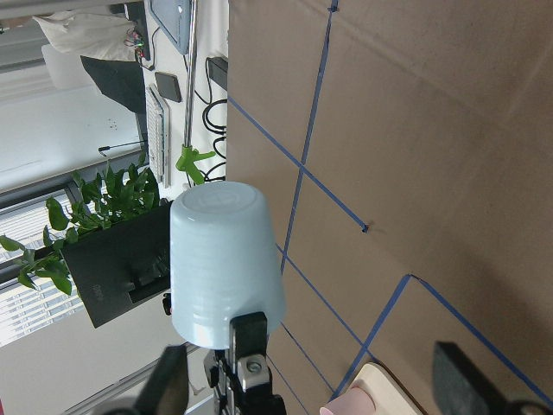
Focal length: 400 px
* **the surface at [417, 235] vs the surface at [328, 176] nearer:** surface at [417, 235]
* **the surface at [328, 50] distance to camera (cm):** 52.0
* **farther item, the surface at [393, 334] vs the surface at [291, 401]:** surface at [291, 401]
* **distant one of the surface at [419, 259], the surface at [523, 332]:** surface at [419, 259]
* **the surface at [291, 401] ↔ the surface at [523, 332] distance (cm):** 86.4
